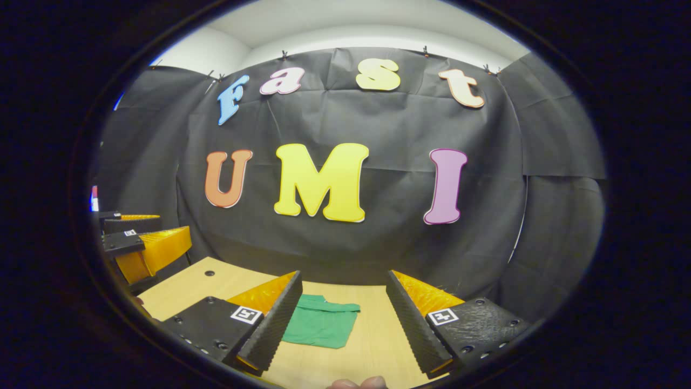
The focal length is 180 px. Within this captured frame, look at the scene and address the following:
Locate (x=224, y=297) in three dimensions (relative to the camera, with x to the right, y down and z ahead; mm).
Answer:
(-465, 426, 425)

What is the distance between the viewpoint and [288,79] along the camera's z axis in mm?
653

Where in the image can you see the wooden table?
[372,346]

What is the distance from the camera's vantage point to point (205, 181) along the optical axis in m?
0.674

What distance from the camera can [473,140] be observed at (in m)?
0.548

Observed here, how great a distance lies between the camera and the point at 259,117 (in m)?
0.659

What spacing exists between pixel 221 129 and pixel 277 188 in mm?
561

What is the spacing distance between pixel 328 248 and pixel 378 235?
195 mm

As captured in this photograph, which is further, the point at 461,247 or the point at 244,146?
the point at 244,146

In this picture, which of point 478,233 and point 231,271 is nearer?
point 478,233

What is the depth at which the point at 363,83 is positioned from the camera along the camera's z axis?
0.634 meters

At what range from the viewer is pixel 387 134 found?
0.615 meters

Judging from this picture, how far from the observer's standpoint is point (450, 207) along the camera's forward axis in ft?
1.805

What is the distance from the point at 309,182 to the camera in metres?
0.627

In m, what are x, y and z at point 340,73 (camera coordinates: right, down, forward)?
(-0.029, -0.699, 0.636)

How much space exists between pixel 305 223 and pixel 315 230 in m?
0.049

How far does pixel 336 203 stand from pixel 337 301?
43.4 centimetres
